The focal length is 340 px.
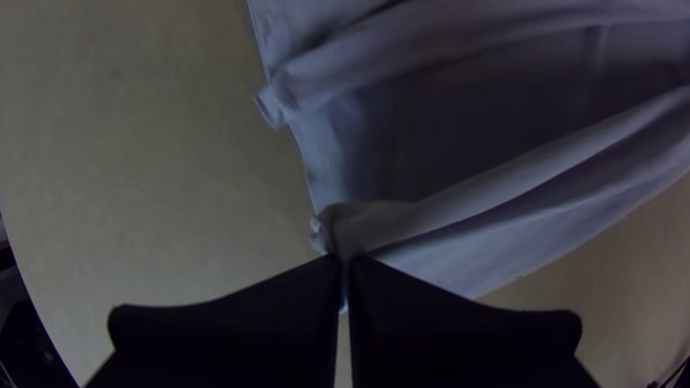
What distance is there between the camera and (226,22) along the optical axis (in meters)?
0.190

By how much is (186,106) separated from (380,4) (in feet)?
0.446

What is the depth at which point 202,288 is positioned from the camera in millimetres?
213

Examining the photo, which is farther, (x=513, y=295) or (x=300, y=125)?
(x=513, y=295)

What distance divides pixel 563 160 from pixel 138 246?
288mm

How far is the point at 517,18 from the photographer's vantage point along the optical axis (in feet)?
0.585

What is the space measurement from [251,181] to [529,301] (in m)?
0.218

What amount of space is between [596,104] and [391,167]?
0.543 feet

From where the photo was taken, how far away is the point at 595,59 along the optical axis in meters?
0.188

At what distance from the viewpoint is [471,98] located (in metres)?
0.190

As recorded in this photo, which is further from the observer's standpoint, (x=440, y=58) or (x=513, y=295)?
(x=513, y=295)

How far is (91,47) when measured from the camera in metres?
0.183

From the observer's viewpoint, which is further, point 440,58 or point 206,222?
point 206,222

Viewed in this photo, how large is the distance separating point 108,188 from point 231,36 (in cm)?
13.7

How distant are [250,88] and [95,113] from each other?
0.122m

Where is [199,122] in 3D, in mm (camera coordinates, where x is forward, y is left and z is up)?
(197, 92, 44)

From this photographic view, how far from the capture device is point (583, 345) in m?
0.229

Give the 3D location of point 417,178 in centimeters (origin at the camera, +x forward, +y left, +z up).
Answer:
(19.6, -4.2, 0.9)

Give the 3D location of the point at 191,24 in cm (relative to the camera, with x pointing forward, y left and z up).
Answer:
(18.8, 10.2, 11.1)

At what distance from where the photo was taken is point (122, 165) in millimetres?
196

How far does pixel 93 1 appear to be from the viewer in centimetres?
17.7
